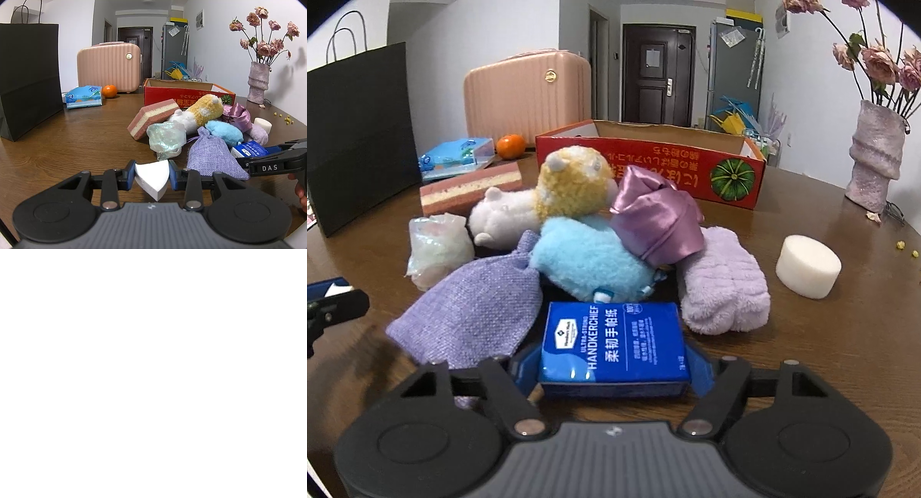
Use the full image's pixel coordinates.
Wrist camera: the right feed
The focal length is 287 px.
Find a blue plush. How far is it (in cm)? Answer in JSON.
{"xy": [587, 264], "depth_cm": 17.2}
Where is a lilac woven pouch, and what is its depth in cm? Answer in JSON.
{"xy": [472, 310], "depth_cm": 14.1}
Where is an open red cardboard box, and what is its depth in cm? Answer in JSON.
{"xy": [652, 161], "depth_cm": 35.4}
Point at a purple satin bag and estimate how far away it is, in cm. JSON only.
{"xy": [658, 222], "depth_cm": 16.3}
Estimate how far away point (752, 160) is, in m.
0.308
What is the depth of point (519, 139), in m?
0.539
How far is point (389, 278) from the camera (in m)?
0.222
